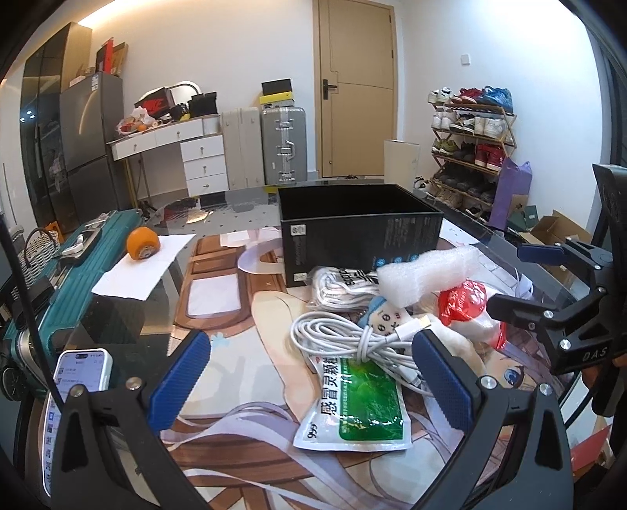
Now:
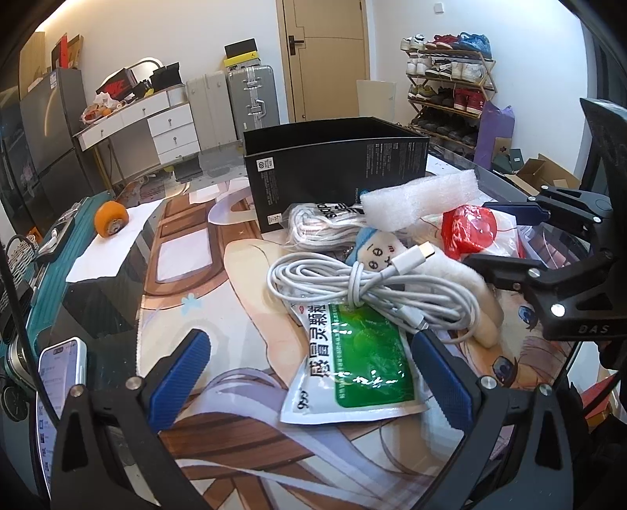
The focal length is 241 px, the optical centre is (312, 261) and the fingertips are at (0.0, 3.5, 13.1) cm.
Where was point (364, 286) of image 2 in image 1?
[371, 347]
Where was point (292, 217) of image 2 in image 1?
[316, 280]
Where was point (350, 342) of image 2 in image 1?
[355, 389]
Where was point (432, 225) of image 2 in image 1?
[436, 296]
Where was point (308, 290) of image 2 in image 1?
[325, 345]
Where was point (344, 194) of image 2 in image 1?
[363, 263]
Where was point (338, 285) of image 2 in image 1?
[350, 344]
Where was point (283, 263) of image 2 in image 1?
[305, 319]
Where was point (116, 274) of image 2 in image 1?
[146, 299]
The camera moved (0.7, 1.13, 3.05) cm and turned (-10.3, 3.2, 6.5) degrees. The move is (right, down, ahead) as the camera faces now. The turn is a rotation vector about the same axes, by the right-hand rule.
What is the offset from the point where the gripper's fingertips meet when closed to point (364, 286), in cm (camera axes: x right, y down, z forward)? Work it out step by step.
In image 1: (371, 347)
Lens distortion: small
With the camera's turn undone = (371, 347) rotated by (10.3, -3.2, -6.5) degrees = (361, 294)
Parallax in y = 294 - 286 = 8 px, too small to triangulate
Depth by eye ≈ 12.7 cm
Right of the camera = (x - centre x) * depth / focal length = (364 - 312) * 12.7 / 241 = 2.7 cm
Down from the camera = (y - centre y) * depth / focal length = (286 - 261) * 12.7 / 241 = 1.3 cm
From the fingertips = (right, down, depth) - fingertips = (2.7, 1.3, 12.7) - (0.0, 3.5, 13.1) = (2.7, -2.2, -0.4) cm
Is that point where the fingertips would close? no
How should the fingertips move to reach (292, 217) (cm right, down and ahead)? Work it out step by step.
In image 1: (316, 280)
Lens distortion: small
With the camera's turn undone = (316, 280) rotated by (10.3, -3.2, -6.5) degrees = (302, 237)
Parallax in y = 237 - 217 = 20 px
Pixels from centre = 237 - 261 = -24 px
Depth = (focal length * move down - pixels from centre * move ahead) / parallax = (241 * 1.13 - (-24) * 3.05) / 20 = (272.33 - (-73.2)) / 20 = 345.53 / 20 = 17.3 cm
Right of the camera = (x - centre x) * depth / focal length = (292 - 312) * 17.3 / 241 = -1.4 cm
Down from the camera = (y - centre y) * depth / focal length = (217 - 261) * 17.3 / 241 = -3.2 cm
From the fingertips = (right, down, depth) - fingertips = (-1.4, -3.2, 17.3) - (0.0, 3.5, 13.1) = (-1.4, -6.7, 4.2) cm
Is that point where the fingertips would close? no
